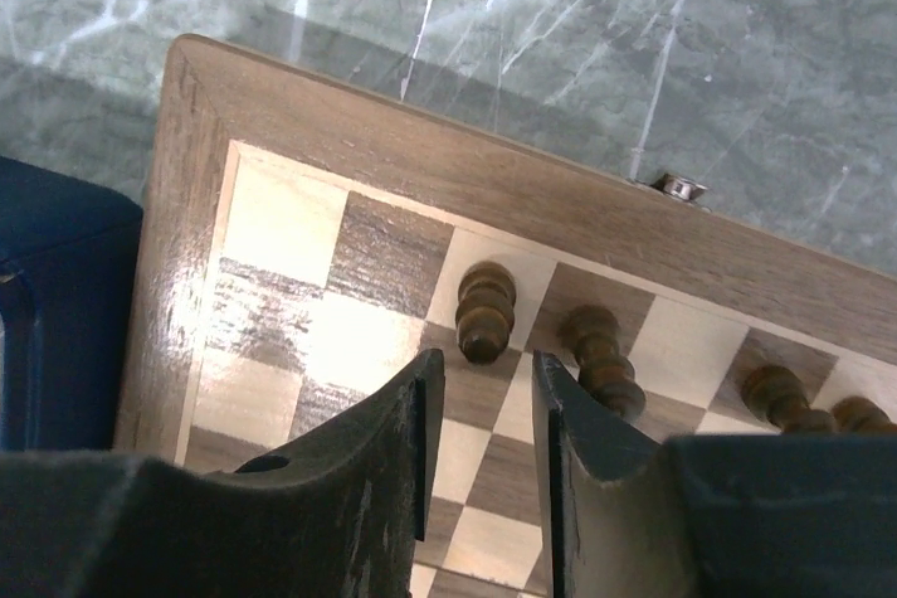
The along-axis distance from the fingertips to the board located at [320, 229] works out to 3 centimetres.
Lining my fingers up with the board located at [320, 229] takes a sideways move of 5 centimetres to the left.
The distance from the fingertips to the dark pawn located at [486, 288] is 2 centimetres.
